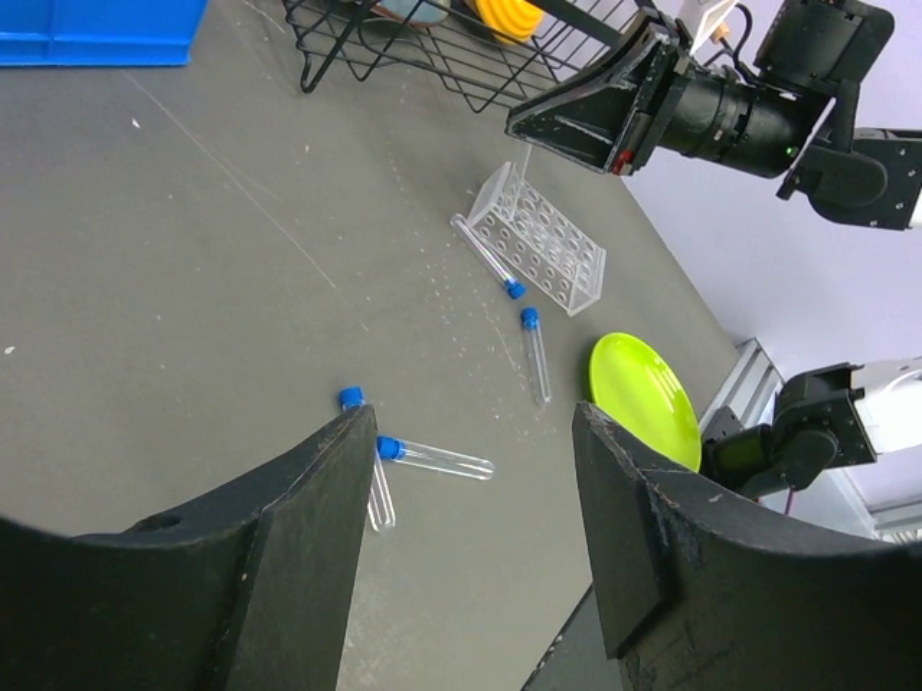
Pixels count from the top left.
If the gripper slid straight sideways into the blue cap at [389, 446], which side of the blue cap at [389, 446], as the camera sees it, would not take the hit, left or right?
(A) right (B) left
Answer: (B) left
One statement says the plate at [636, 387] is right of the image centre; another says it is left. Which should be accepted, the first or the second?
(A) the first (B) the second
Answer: (A) the first
